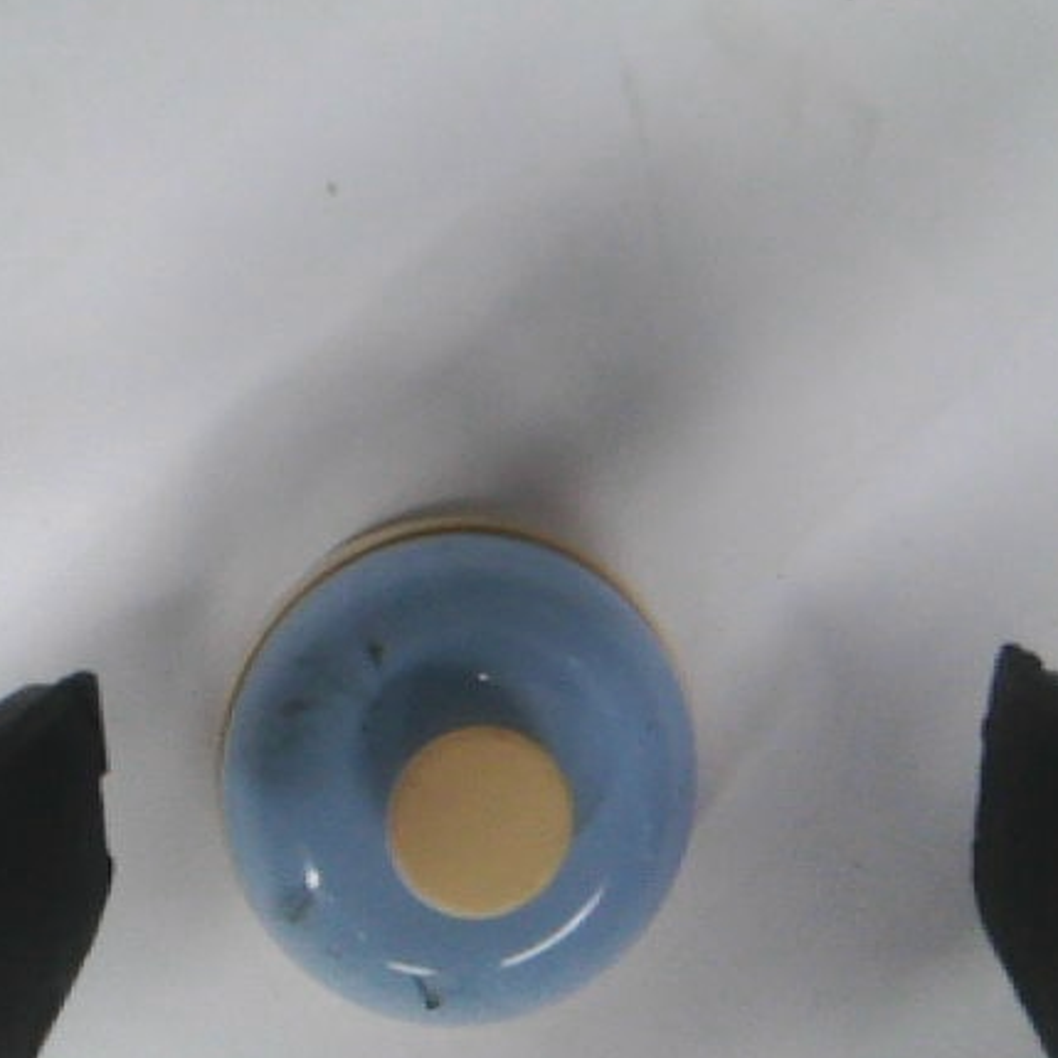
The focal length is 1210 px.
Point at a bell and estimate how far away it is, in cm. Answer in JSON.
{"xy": [462, 800], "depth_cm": 12.7}
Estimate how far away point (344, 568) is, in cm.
14.9
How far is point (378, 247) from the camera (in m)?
0.168
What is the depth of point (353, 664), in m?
0.139
